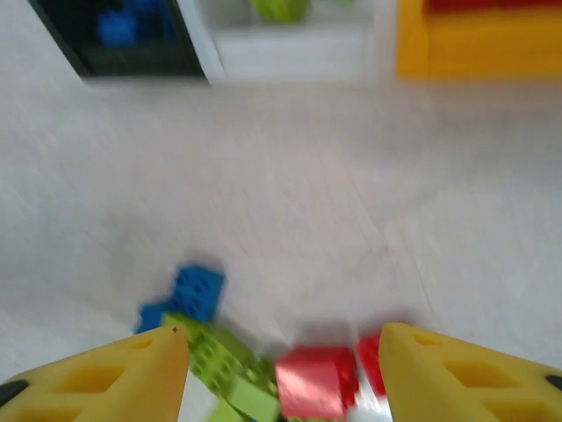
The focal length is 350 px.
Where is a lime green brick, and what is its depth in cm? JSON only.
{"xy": [252, 390], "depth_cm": 21.1}
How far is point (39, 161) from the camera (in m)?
0.34
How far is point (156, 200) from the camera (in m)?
0.28
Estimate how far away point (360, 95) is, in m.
0.22
